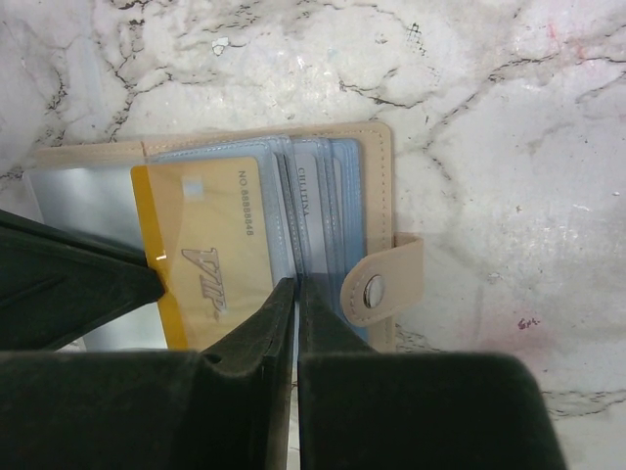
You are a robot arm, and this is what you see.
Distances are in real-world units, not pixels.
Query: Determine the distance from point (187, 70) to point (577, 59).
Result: About 0.137m.
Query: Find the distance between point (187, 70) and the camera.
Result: About 0.152m.
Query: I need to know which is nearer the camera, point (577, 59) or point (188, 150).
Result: Point (577, 59).
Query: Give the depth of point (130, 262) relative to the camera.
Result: About 0.158m.
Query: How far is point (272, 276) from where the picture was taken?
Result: About 0.152m.
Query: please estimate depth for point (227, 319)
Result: About 0.163m.
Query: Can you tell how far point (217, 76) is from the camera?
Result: About 0.149m.
